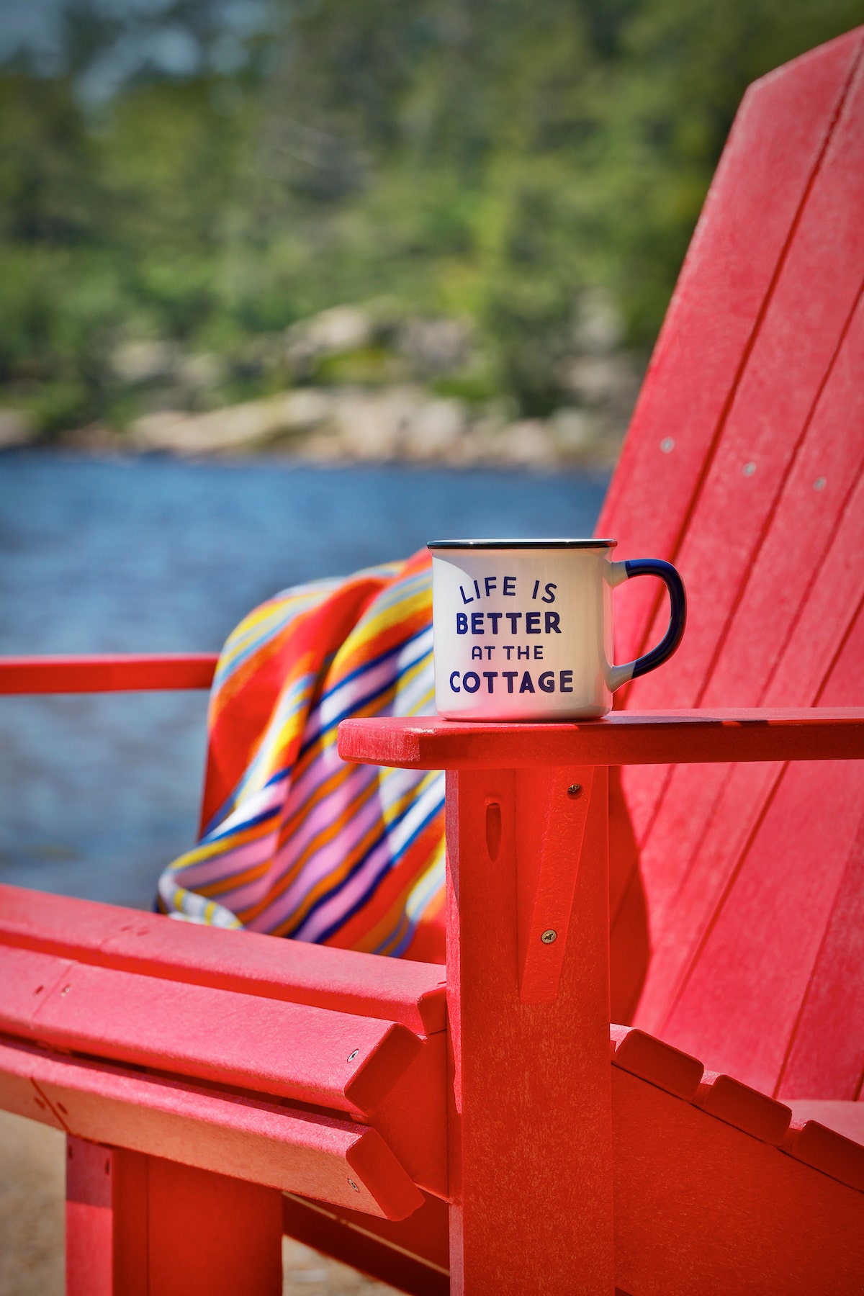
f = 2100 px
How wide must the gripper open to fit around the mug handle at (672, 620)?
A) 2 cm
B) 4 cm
B) 4 cm
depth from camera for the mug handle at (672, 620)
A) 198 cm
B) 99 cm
B) 99 cm
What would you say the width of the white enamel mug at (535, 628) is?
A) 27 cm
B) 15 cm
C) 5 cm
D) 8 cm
D) 8 cm
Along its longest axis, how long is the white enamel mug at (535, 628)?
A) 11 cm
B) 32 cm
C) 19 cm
A) 11 cm
